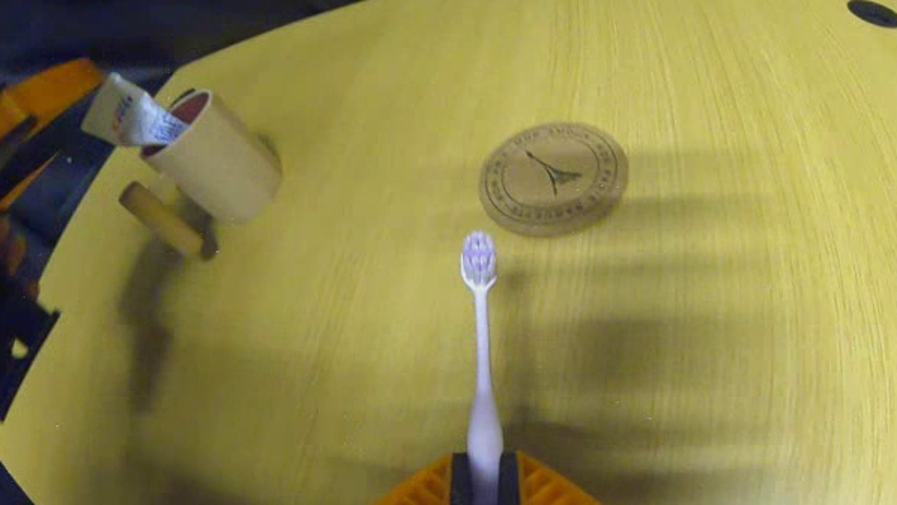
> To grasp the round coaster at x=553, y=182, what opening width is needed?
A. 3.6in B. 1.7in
A. 3.6in
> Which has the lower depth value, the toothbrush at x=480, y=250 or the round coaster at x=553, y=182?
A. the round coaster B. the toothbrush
B. the toothbrush
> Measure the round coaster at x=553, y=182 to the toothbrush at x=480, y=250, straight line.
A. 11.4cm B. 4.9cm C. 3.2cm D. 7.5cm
A. 11.4cm
